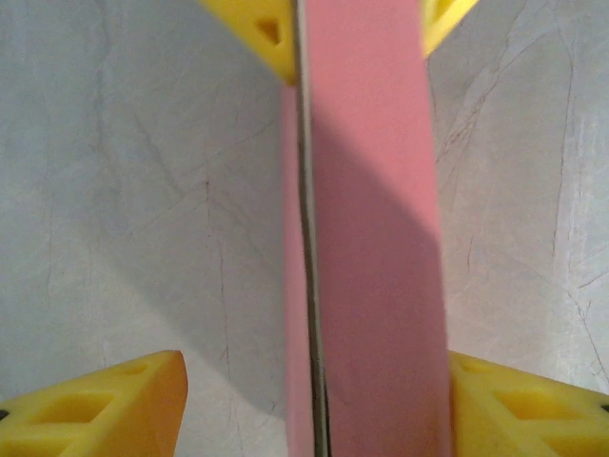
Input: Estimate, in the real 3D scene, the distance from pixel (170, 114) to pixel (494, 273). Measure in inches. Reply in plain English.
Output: The distance from pixel (170, 114) to pixel (494, 273) is 8.1 inches.
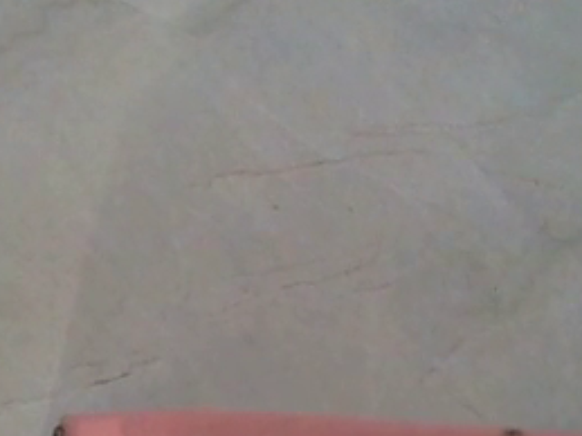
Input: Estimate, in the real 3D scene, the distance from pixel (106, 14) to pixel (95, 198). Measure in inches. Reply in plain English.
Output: The distance from pixel (106, 14) to pixel (95, 198) is 2.2 inches.
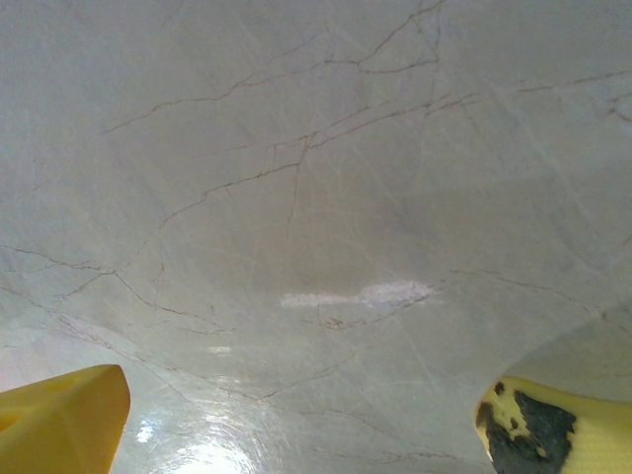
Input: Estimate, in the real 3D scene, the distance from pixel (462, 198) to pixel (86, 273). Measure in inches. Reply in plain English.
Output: The distance from pixel (462, 198) to pixel (86, 273) is 4.2 inches.
